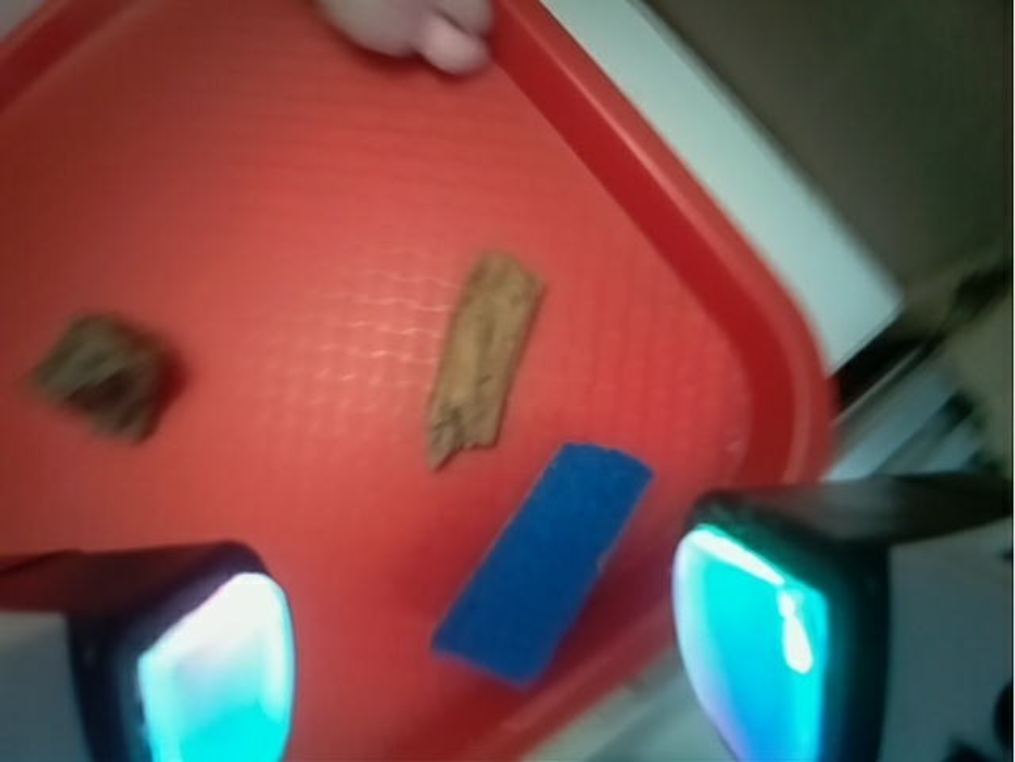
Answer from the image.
grip width for the blue sponge at (543,564) (cm)	2.8
the rock at (105,373) span across (cm)	3.4
line length the blue sponge at (543,564) to the rock at (105,373) (cm)	12.8
approx. length of the blue sponge at (543,564) (cm)	6.8
